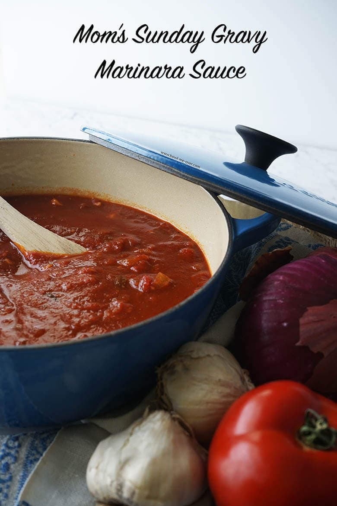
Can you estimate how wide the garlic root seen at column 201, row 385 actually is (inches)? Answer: roughly 2.2 inches
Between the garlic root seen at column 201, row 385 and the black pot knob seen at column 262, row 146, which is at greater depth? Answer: the black pot knob
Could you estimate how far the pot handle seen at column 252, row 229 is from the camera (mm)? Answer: roughly 534 millimetres
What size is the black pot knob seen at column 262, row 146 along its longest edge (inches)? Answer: roughly 1.8 inches
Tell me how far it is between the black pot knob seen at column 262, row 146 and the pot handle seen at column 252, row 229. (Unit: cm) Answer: roughly 6.8 centimetres
